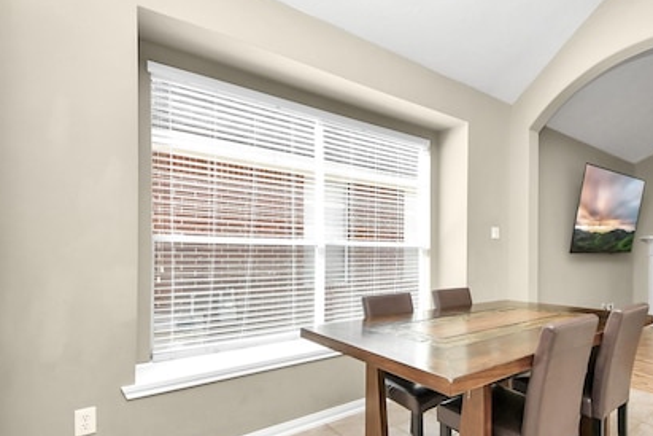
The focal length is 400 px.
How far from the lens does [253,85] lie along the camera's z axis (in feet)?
9.52

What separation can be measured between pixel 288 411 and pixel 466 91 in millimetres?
2949

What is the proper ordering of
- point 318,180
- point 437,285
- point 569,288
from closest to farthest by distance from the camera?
1. point 318,180
2. point 437,285
3. point 569,288

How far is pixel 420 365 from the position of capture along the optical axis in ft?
4.21

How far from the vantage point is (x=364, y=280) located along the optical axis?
3.34m

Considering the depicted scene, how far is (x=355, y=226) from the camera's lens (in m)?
3.30

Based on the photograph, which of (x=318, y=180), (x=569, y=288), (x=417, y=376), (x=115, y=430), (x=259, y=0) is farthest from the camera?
(x=569, y=288)

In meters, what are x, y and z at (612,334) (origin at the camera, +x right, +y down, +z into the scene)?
(1.31, 0.53, 1.61)

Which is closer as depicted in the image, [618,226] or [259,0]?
[259,0]

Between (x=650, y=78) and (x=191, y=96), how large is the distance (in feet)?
15.2

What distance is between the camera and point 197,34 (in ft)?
8.14

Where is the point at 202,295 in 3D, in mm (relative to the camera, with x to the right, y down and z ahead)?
(-744, 499, 2672)

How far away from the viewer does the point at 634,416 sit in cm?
237

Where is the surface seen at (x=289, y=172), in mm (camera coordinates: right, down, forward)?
(-224, -306, 3004)

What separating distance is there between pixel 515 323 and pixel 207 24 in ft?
7.56

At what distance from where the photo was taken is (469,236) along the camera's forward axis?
11.4 feet

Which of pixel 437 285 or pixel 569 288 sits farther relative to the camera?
pixel 569 288

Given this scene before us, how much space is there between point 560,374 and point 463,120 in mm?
2612

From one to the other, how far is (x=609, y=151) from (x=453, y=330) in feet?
16.9

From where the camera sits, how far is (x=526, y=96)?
3752 mm

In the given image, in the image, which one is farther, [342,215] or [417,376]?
[342,215]

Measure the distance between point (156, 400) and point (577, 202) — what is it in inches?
198

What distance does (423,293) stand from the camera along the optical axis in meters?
3.66
